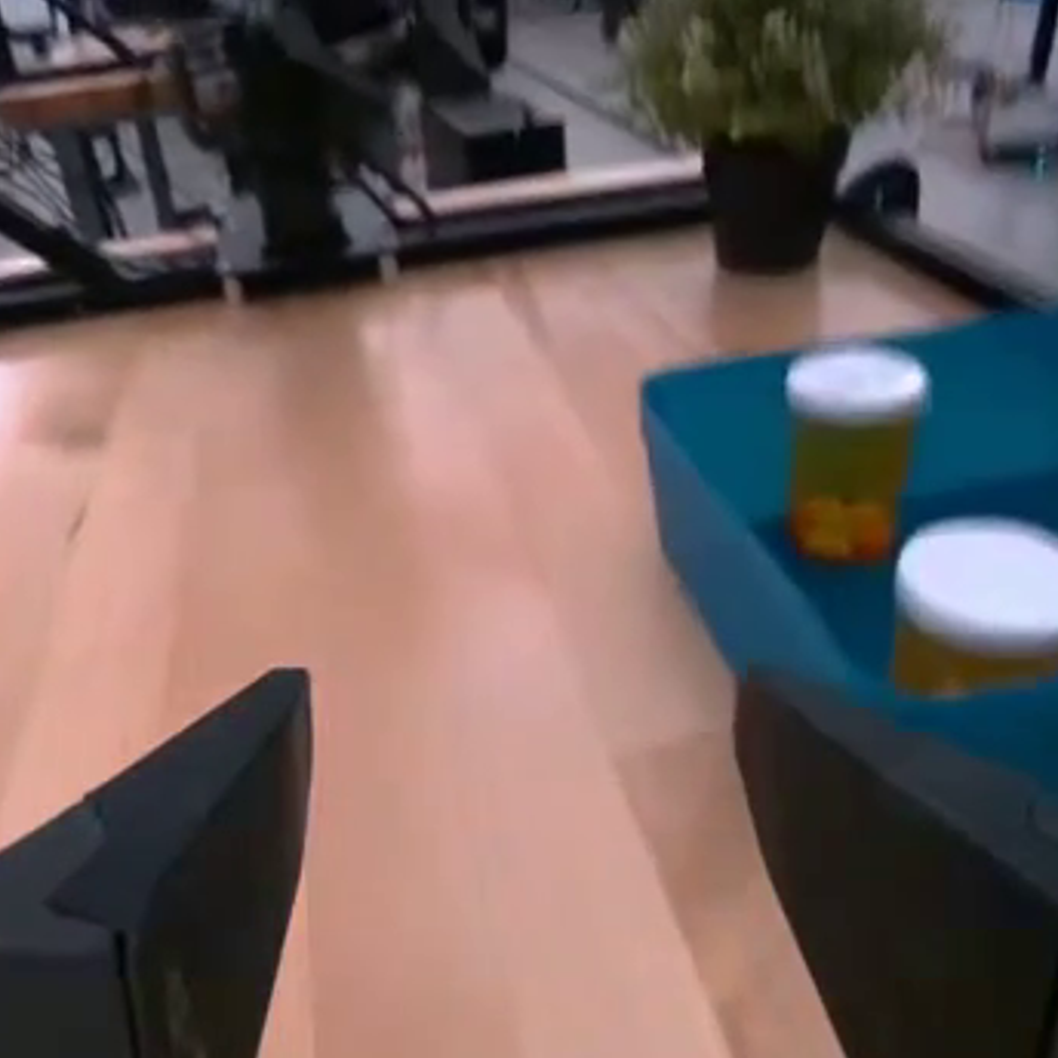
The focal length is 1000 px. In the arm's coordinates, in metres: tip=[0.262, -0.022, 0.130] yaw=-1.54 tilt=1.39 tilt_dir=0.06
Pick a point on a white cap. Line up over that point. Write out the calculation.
White cap: at (994, 579)
Where the gripper would land: below the image
Offset right in the image ≈ 0.111 m
Offset up in the image ≈ 0.114 m
Image right, in the arm's axes = (cos(yaw), sin(yaw)) = (cos(-1.54), sin(-1.54)) = (0.031, -1.000)
Image up, in the arm's axes = (-sin(yaw), cos(yaw)) = (1.000, 0.031)
Move = offset right * image right + offset up * image up = 0.111 * (0.031, -1.000) + 0.114 * (1.000, 0.031) = (0.117, -0.107) m
New position = tip + move = (0.262, -0.022) + (0.117, -0.107) = (0.379, -0.129) m
Distance to move = sqrt(0.117^2 + (-0.107)^2) = 0.159 m
Lined up before the move (within 0.02 m)? 0.159 >= 0.02, so no
